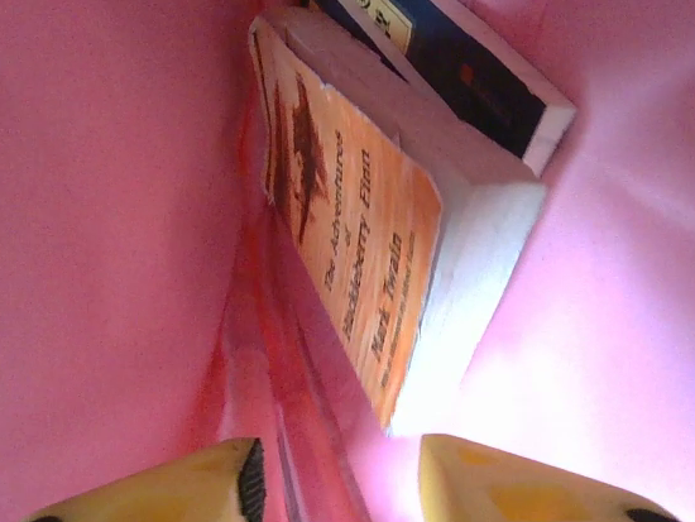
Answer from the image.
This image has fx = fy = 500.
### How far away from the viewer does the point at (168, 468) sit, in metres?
Roughly 0.076 m.

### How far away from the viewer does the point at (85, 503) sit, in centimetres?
I'd estimate 6.5 cm.

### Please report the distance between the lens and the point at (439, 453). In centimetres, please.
Maybe 8.1 cm.

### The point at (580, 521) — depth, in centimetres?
6.1 cm from the camera.

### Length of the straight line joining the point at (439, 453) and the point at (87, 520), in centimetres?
Straight line: 5.2 cm.

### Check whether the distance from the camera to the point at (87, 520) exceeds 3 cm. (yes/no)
Yes

